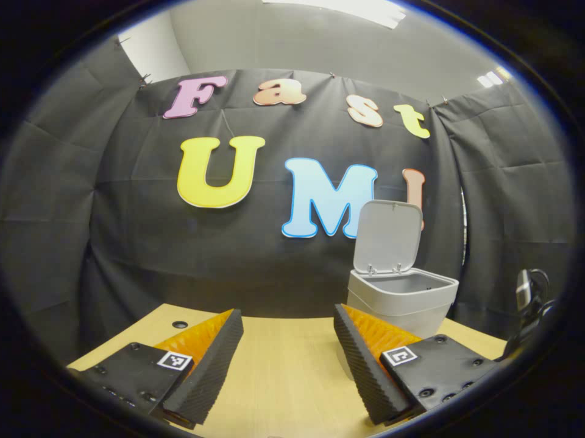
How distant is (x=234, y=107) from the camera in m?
0.781

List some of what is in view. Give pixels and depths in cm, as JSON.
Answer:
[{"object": "lid", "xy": [388, 238], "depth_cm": 50.2}, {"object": "open bin", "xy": [401, 298], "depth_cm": 27.3}]

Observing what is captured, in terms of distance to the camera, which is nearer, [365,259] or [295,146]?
[365,259]

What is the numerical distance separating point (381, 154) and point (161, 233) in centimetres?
107.8

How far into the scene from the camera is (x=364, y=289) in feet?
1.190

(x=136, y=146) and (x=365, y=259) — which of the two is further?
(x=136, y=146)

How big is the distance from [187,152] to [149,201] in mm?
291

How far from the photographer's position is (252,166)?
29.44 inches

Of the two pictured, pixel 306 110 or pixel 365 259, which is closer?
pixel 365 259

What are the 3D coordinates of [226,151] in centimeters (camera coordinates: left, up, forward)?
(27.3, 33.0, 74.7)

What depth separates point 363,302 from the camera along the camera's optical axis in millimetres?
355

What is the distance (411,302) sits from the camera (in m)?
0.268

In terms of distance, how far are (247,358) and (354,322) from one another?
485mm

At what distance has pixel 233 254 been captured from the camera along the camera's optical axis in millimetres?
707

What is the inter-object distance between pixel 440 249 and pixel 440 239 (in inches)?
2.38

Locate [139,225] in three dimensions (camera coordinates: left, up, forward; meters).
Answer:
(0.664, -0.028, 0.656)

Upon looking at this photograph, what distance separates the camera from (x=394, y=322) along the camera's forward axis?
271 millimetres

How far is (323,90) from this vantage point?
848 mm
